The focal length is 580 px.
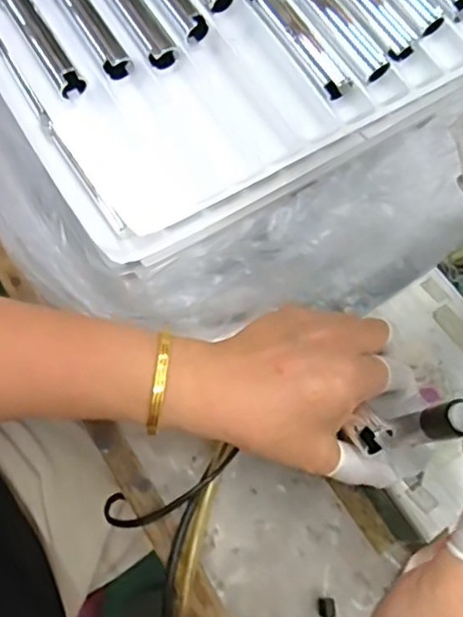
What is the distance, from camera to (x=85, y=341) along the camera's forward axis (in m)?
0.32

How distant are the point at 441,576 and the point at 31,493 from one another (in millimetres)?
328

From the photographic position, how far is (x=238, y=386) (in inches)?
12.42

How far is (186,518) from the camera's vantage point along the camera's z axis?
373 millimetres

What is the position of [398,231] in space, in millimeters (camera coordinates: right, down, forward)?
(110, -52, 395)

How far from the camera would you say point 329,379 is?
0.31 meters

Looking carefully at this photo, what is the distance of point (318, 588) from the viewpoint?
0.40m

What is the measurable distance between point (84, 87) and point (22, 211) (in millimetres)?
105

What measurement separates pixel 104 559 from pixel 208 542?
16.6cm

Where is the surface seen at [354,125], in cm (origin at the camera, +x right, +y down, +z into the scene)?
(7.9, -11.8, 36.9)

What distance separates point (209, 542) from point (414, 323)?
0.635 feet

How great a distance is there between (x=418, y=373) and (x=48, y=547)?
0.31 m

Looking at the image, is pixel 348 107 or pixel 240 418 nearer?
pixel 240 418

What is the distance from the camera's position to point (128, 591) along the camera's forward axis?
0.95 metres

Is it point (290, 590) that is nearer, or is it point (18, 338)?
point (18, 338)

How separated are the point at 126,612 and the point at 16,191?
75.2 centimetres

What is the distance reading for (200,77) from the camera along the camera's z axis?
383 millimetres

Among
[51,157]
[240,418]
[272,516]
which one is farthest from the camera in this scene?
[272,516]

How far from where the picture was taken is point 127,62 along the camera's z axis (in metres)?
0.36

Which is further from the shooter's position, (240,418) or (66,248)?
(66,248)

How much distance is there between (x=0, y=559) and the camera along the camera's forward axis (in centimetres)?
38.5

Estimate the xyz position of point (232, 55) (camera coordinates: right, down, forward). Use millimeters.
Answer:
(1, -177, 386)

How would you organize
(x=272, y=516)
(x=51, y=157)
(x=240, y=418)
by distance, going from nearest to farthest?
1. (x=240, y=418)
2. (x=51, y=157)
3. (x=272, y=516)
